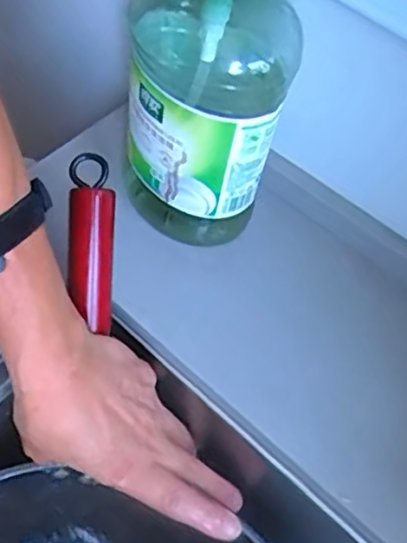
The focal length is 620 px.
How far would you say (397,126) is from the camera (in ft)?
1.548

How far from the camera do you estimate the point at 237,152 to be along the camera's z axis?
15.84 inches

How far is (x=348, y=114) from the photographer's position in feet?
1.641

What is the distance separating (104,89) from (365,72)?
0.271 metres

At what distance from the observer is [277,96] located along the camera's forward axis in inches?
15.84

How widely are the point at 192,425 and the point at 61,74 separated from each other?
37.4cm

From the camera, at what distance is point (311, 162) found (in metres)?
0.582

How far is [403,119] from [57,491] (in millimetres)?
375

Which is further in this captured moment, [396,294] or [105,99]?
[105,99]

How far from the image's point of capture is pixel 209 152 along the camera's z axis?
40.3cm

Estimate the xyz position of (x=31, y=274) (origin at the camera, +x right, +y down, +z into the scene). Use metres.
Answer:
(-0.100, 0.002, 0.357)

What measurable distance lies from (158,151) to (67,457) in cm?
20.8

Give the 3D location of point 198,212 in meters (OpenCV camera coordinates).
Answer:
(-0.004, -0.043, 0.456)

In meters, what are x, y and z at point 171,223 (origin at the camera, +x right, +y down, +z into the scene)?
(-0.026, -0.038, 0.496)

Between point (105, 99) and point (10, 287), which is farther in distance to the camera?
point (105, 99)

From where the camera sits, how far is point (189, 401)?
48.1cm

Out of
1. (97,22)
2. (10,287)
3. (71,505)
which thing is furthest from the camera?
(97,22)

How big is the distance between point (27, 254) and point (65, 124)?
342 mm

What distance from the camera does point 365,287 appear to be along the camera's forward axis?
0.505 metres

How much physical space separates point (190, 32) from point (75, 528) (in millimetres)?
384

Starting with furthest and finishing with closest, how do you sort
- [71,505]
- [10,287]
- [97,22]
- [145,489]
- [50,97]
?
[50,97] → [97,22] → [71,505] → [145,489] → [10,287]

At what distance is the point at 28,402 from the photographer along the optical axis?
376 mm

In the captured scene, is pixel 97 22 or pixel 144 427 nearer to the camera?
pixel 144 427
